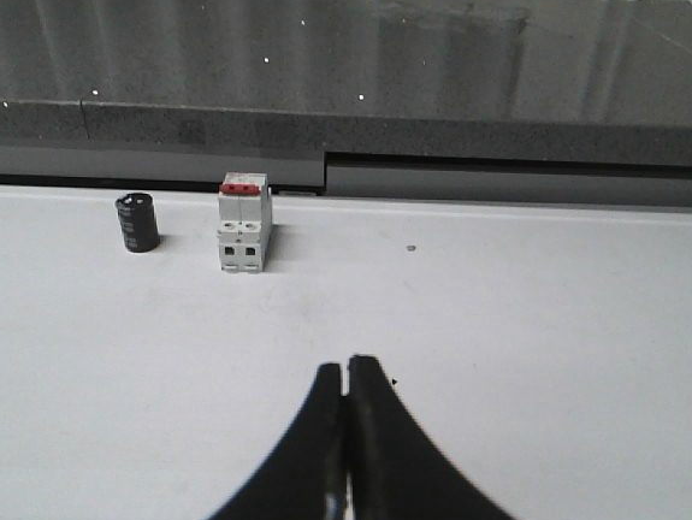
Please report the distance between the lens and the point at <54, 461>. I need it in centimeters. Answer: Close to 34.9cm.
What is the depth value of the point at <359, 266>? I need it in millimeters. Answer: 517mm.
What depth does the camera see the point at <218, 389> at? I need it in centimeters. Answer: 39.9cm from the camera.
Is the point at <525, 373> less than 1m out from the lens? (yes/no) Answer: Yes
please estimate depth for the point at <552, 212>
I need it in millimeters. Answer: 602mm from the camera.
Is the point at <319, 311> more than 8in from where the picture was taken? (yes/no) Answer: Yes
